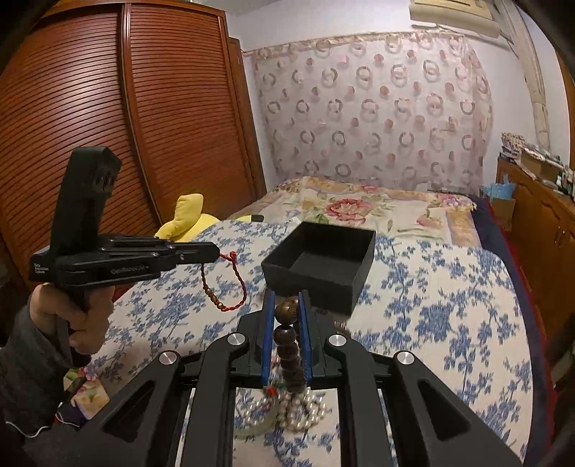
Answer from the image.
closer one (the point at (x=147, y=307), the point at (x=152, y=202)): The point at (x=147, y=307)
depth excess of the point at (x=155, y=217) over the point at (x=184, y=367): 0.83 m
the point at (x=354, y=69) camera depth: 1.47 m
the point at (x=217, y=389) depth (from camera): 0.05 m
the point at (x=395, y=80) distance from viewpoint: 1.37 m
distance between the point at (x=217, y=389) and the point at (x=395, y=80): 2.19 m
